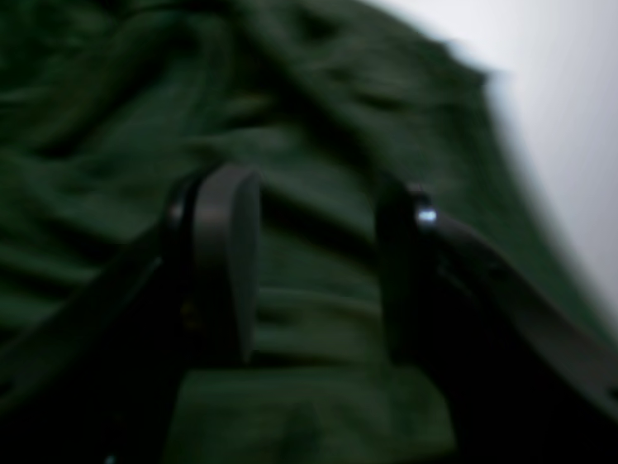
distance from camera to point (x=313, y=199)? Give it in mm. Answer in JSON.
=> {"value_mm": 210}
Quick check: how far is point (x=313, y=199) from point (x=28, y=303)? Give it in mm. Answer in JSON.
=> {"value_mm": 130}
what depth is point (x=28, y=303) at
Give it in mm. Answer in JSON.
=> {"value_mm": 192}
How far from the camera would you say point (x=558, y=138) is? Give it in mm. Answer in JSON.
=> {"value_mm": 229}
How far does point (x=387, y=129) lie from the point of view of this shot? Give it in mm. Answer in JSON.
=> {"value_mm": 221}
Where along the depth axis is point (x=10, y=250), counting from the camera? Give it in mm. Answer in JSON.
=> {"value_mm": 197}
How far away from the viewer does point (x=353, y=289) sit? Give it in mm. Answer in JSON.
=> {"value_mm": 206}
what is distance of point (x=319, y=292) to the camera
Give it in mm. Answer in JSON.
=> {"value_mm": 203}
